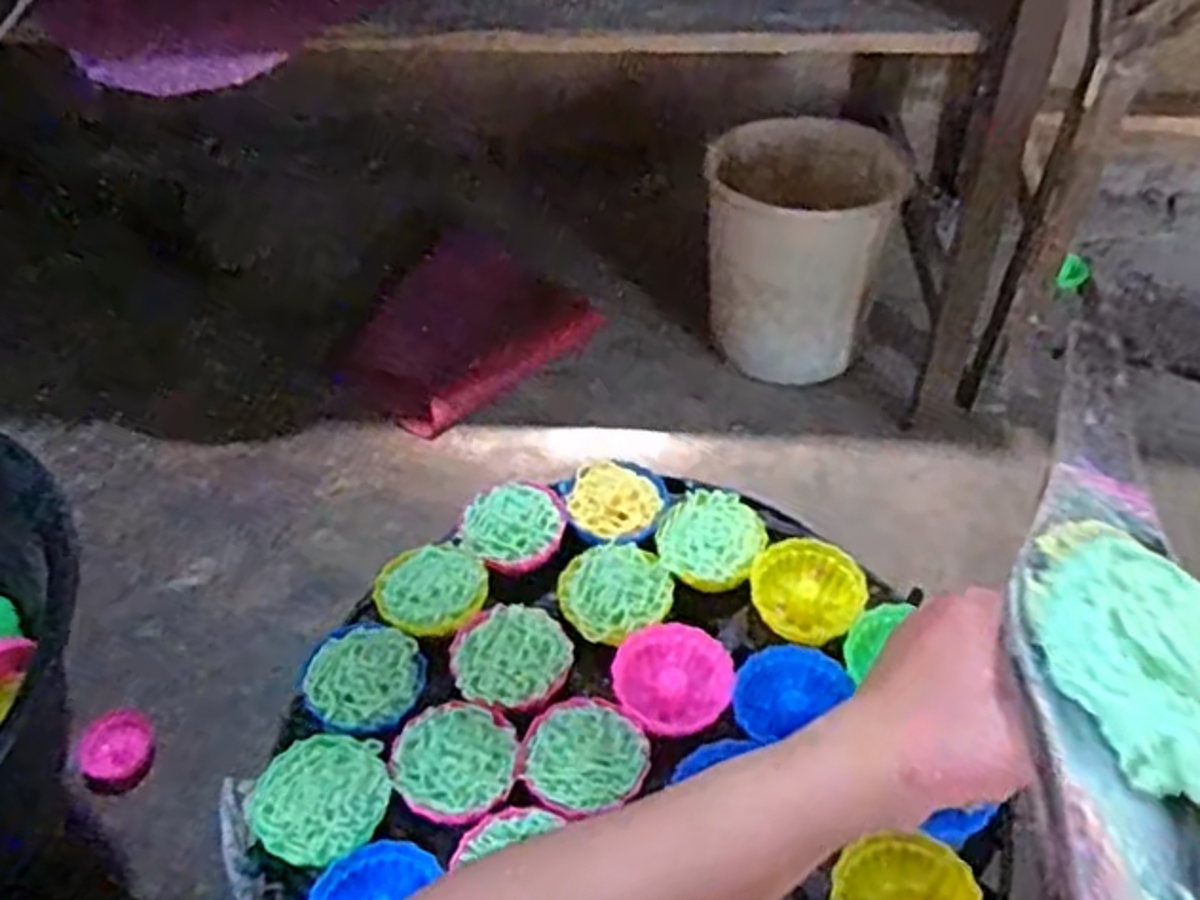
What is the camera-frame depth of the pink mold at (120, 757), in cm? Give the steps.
Edge pixels: (116, 709), (116, 795)
Real size parallel to the image plane ≈ 7.6 cm
Size in pixels = 795 - 709 = 86 px
Focal length ≈ 1070 px
Distance from the camera = focal length × real size / size in pixels = 1070 × 7.6 / 86 = 94.6 cm
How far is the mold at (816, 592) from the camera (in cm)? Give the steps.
Edge pixels: (749, 592), (868, 592)
Real size parallel to the image plane ≈ 6.6 cm
Size in pixels = 868 - 749 = 119 px
Distance from the camera = focal length × real size / size in pixels = 1070 × 6.6 / 119 = 59.3 cm
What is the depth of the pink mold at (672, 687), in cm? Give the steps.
Edge pixels: (610, 679), (735, 679)
Real size parallel to the image plane ≈ 6.5 cm
Size in pixels = 735 - 610 = 125 px
Distance from the camera = focal length × real size / size in pixels = 1070 × 6.5 / 125 = 55.6 cm
